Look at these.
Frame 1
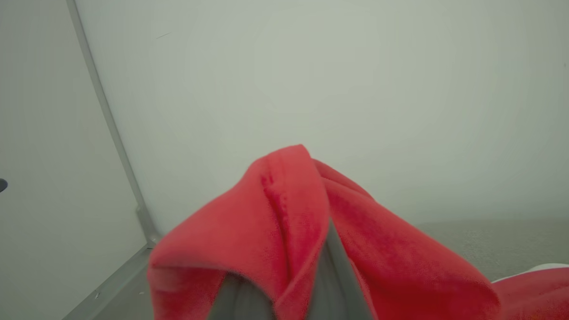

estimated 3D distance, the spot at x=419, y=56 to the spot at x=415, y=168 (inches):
11.3
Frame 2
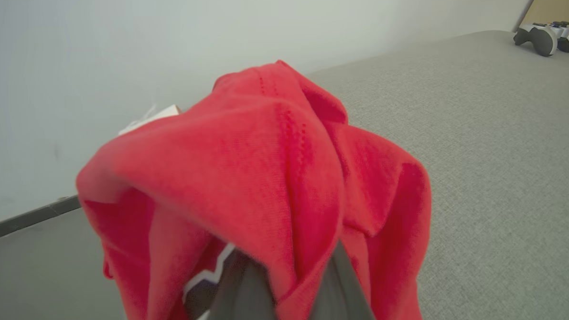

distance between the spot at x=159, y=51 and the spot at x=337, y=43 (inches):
18.7
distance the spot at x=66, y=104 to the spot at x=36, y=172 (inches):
8.6
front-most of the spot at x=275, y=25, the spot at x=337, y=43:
spot at x=275, y=25
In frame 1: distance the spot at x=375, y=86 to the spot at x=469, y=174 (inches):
13.4
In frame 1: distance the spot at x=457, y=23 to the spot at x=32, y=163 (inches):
46.6
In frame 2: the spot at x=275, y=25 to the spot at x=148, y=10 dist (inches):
11.0
